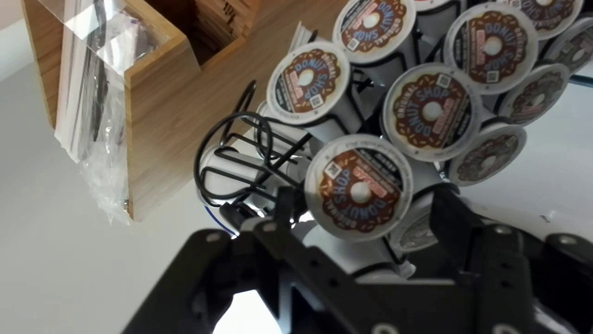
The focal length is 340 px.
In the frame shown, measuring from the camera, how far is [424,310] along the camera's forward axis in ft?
0.279

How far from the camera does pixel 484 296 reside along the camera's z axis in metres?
0.079

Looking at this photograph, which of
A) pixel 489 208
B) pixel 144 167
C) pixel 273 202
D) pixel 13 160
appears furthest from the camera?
pixel 13 160

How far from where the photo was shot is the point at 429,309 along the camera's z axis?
0.086 meters

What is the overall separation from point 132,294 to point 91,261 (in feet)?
0.332

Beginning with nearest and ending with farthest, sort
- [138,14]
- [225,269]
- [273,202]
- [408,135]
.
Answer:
[225,269], [408,135], [273,202], [138,14]

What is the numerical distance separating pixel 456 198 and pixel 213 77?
9.60 inches

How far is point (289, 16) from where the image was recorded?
0.344 metres

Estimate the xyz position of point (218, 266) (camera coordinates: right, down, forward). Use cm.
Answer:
(-2.5, 3.0, 10.4)

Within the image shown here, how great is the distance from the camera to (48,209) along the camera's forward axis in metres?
0.665

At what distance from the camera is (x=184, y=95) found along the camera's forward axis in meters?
0.300

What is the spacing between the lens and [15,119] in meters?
0.689

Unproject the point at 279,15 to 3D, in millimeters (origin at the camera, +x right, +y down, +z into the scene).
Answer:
(-19, -148, 330)

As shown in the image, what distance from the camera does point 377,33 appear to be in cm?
18.1

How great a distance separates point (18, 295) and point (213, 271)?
0.716 m

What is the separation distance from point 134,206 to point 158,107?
130mm

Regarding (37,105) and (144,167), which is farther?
(37,105)

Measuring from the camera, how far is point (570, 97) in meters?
0.353

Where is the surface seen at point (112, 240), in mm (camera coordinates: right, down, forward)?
(-367, 142, 671)

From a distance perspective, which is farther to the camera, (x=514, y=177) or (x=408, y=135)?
(x=514, y=177)

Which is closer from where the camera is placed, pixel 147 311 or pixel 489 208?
pixel 147 311

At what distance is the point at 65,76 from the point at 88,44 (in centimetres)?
9.2

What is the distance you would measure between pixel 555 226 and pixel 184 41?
1.791ft
